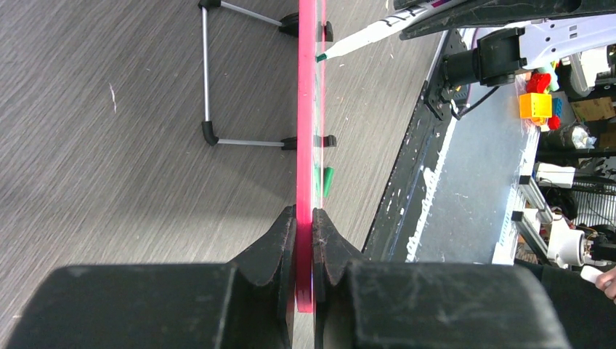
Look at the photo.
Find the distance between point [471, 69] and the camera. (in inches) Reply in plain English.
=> That's 22.5 inches.
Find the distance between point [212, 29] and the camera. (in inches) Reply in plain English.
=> That's 13.1 inches.
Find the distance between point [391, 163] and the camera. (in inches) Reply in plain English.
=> That's 20.7 inches.
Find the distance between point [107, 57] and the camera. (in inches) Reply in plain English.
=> That's 10.8 inches.
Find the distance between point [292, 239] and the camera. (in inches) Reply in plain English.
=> That's 4.4 inches.
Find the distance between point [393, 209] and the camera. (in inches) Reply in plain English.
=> That's 20.7 inches.
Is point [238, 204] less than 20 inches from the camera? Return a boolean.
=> True
